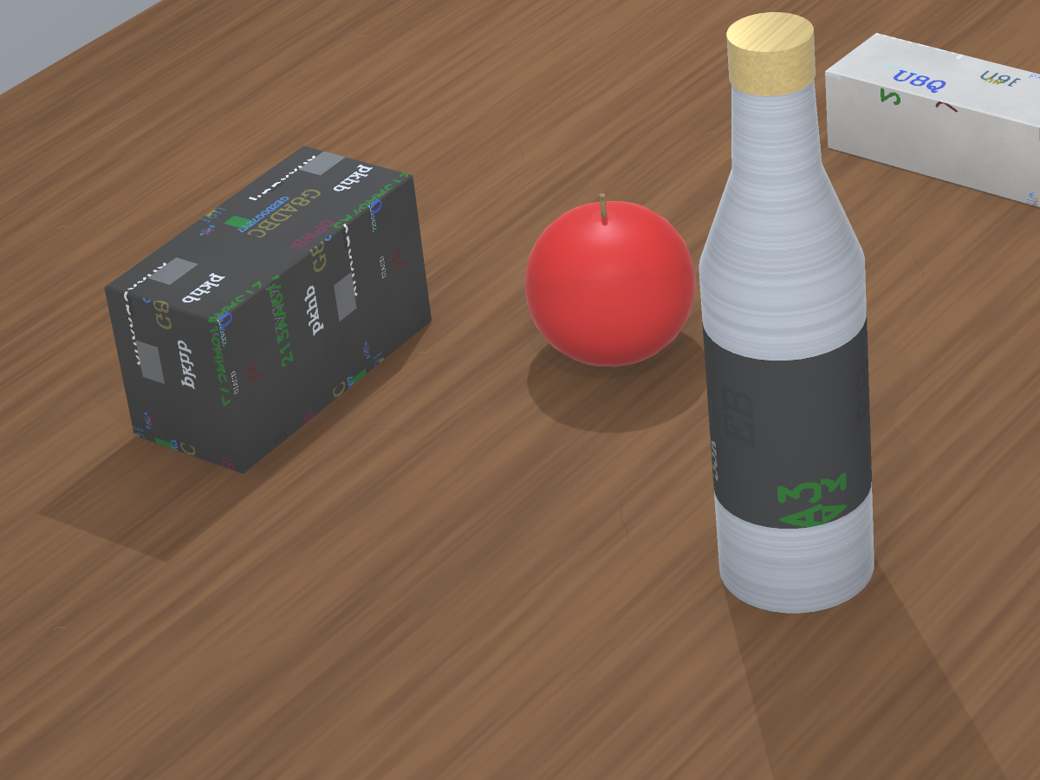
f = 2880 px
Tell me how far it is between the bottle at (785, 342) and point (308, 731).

23 centimeters.

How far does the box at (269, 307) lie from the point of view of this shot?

119 centimeters.

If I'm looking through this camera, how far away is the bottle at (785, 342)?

103 centimeters.

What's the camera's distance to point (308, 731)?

106 centimeters.

